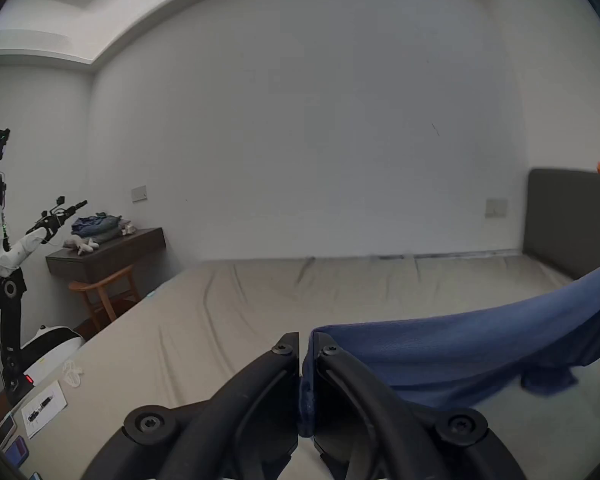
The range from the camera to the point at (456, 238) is 95.5 cm.
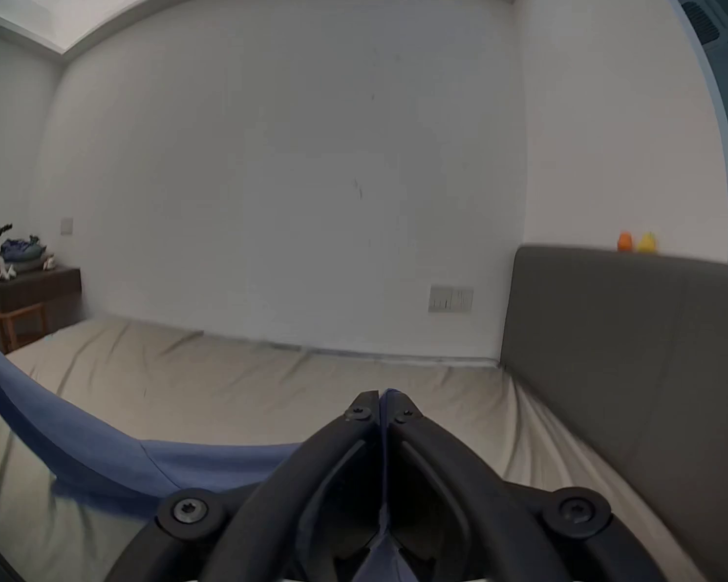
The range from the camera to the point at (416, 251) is 102.2 cm.
